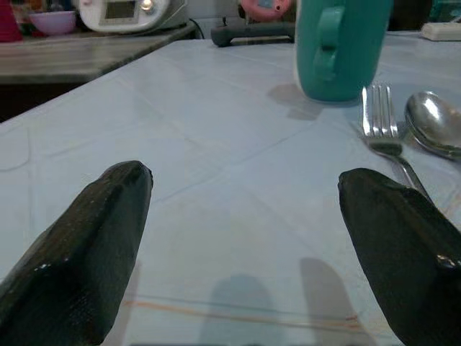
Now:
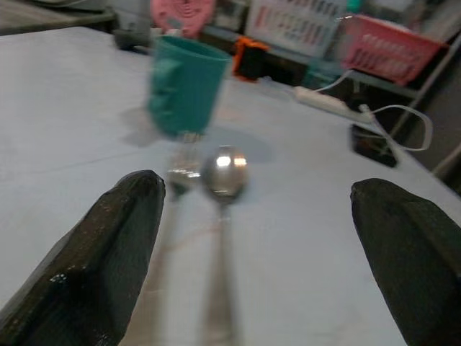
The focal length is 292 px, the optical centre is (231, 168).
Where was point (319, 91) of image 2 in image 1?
[457, 21]
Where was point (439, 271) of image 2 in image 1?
on the gripper
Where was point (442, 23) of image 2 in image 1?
out of view
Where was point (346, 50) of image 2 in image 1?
out of view
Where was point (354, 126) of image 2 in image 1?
out of view
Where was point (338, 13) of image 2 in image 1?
out of view
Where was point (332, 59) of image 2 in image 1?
out of view
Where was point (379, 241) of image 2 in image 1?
on the gripper
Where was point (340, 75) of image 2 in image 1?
out of view
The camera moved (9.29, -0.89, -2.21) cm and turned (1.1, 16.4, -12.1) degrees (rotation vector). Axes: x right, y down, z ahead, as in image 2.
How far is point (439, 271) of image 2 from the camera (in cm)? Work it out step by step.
Match in image 1: it moves with the camera, so can't triangulate
Estimated depth ≈ 6.0 cm
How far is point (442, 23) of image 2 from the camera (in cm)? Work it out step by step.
Match in image 1: out of view, so can't triangulate
Estimated depth ≈ 76.3 cm
